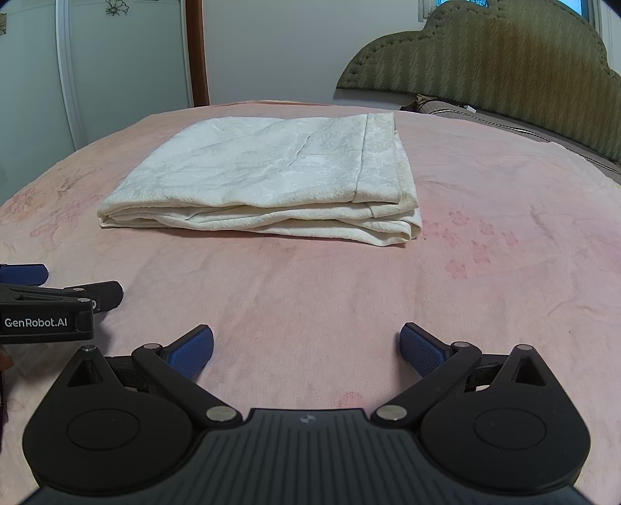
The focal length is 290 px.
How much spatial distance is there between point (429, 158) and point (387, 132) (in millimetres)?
106

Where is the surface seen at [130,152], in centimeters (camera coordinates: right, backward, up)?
(-30.8, -40.3, 20.0)

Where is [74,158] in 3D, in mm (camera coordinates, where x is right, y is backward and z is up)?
(-472, -412, 220)

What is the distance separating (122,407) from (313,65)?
5.315 feet

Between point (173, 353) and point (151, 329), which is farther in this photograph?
point (151, 329)

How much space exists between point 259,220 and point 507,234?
0.760 feet

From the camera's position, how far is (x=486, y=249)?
0.22 metres

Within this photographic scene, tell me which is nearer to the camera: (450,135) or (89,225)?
(89,225)

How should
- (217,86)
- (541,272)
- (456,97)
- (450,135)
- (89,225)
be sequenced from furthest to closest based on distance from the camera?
(217,86)
(456,97)
(450,135)
(89,225)
(541,272)

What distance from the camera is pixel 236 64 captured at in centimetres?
131.1

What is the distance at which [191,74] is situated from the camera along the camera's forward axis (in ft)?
4.39

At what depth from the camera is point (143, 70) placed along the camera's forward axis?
97.2 cm

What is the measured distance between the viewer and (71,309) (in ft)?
0.35

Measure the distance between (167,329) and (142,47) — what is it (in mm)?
1481

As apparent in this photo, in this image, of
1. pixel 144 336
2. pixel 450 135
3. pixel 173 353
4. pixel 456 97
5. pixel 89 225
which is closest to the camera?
pixel 173 353

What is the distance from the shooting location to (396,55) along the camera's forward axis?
3.623 feet

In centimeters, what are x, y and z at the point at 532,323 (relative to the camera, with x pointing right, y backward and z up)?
(15.5, -15.7, -3.8)

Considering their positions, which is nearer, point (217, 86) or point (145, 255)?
point (145, 255)

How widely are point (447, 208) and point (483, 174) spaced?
0.474 ft

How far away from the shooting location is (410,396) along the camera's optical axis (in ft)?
0.22

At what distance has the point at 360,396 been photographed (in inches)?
5.18

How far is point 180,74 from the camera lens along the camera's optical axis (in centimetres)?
124.6

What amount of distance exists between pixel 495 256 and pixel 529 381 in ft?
0.56
